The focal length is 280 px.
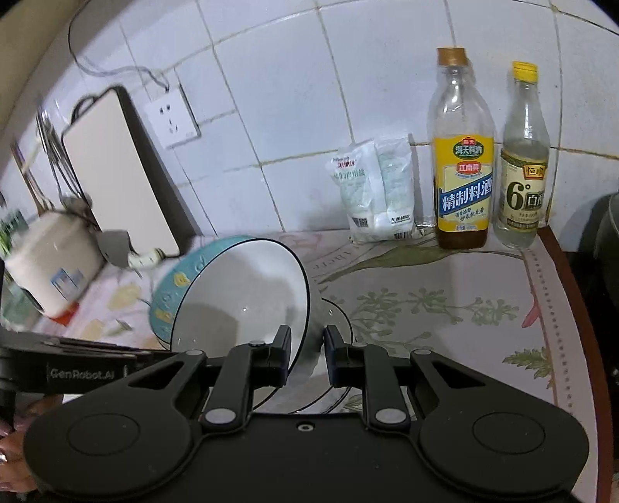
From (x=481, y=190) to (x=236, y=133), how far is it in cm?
35.2

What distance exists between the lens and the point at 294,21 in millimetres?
256

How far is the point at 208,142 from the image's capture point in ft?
1.370

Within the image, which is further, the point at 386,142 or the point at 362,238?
the point at 362,238

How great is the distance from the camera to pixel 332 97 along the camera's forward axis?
325 mm

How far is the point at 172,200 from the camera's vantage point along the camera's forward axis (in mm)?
516

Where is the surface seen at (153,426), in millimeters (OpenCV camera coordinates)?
(-33, 34, 49)

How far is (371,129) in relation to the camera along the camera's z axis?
1.128 ft

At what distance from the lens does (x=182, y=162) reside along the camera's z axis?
1.502 feet

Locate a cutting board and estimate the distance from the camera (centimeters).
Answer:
(116,170), 45.7 centimeters

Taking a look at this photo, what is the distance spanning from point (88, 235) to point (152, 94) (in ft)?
1.431

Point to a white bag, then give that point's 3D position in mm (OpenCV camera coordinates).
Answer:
(375, 190), at (93, -104, 364)

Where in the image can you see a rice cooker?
(54, 259)

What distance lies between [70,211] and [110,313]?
0.295m

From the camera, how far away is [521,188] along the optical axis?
0.889ft

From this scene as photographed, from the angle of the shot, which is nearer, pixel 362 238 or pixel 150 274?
pixel 362 238

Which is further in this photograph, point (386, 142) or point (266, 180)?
point (266, 180)

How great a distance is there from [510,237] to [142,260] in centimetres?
67.5

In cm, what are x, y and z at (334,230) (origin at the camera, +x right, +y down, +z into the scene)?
(4.8, -6.3, 47.0)

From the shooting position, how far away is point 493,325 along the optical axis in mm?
267
